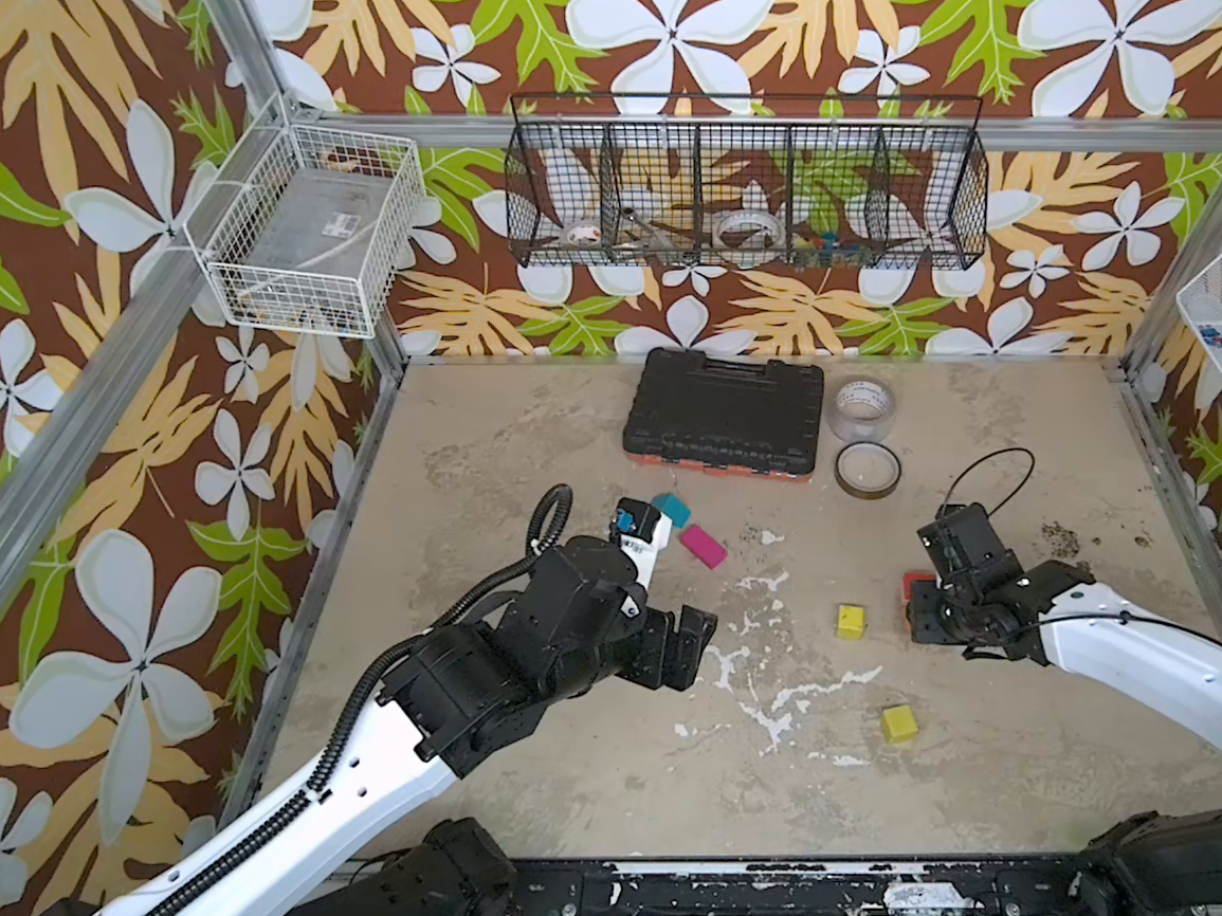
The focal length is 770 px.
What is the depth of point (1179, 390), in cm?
116.8
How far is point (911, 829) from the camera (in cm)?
81.1
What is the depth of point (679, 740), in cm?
86.4
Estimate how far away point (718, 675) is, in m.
0.911
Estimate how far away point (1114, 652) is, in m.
0.559
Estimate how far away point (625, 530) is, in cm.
63.1
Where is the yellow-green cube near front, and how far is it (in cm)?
(900, 725), 85.0 cm
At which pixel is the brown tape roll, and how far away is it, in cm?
(855, 494), 107.0 cm
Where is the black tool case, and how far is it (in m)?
(688, 408), 1.110 m
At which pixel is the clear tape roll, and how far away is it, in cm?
(861, 408), 116.5 cm
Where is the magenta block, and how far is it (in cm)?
(708, 550), 101.0 cm
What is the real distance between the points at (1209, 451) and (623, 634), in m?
0.908
